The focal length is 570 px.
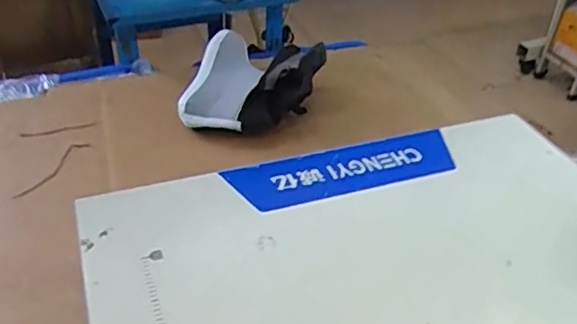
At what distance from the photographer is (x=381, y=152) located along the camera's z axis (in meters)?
0.64

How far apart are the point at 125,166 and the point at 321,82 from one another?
1.203ft

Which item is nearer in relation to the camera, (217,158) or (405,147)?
(405,147)

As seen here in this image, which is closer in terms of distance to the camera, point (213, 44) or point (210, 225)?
point (210, 225)

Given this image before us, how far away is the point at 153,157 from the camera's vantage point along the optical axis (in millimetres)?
904

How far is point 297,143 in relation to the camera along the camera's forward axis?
92.9 cm

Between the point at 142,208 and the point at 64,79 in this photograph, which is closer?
the point at 142,208

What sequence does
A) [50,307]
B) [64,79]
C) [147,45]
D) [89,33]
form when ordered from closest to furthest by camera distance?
[50,307], [64,79], [89,33], [147,45]

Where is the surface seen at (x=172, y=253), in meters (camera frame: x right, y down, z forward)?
(-0.107, 0.084, 0.520)

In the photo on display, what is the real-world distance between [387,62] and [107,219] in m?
0.75

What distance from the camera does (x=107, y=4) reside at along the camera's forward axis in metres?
1.20

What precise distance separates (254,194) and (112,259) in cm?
15.1

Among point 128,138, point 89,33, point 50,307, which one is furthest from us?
point 89,33

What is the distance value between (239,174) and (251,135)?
0.29 metres

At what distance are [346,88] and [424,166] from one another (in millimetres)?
414

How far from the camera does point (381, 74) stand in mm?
1089

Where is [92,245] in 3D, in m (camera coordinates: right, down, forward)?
(-0.181, 0.077, 0.522)

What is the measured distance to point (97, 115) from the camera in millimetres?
943

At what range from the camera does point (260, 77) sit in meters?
0.92

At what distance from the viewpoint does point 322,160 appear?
634 millimetres

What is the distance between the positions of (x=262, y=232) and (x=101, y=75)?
687 mm

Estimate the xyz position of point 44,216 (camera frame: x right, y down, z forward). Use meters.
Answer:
(-0.334, 0.074, 0.775)

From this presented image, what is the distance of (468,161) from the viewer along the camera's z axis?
62.8cm
